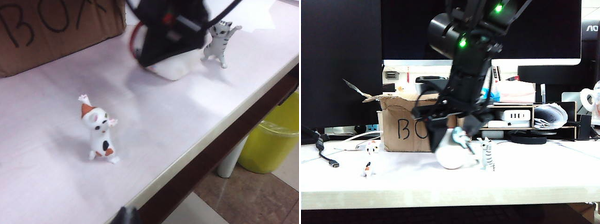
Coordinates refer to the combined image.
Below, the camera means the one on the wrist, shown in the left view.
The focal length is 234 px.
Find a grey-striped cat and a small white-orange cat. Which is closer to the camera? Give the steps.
Grey-striped cat: pixel (219, 39), depth ≈ 27.2 cm
Small white-orange cat: pixel (99, 131), depth ≈ 18.0 cm
Compare the depths: 18.0 < 27.2
Closer to the camera: small white-orange cat
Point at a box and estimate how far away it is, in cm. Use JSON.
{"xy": [45, 27], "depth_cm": 28.3}
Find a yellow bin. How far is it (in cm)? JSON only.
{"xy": [277, 133], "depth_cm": 82.8}
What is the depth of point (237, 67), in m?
0.29
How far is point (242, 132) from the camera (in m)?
0.27
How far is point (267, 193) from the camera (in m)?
0.97
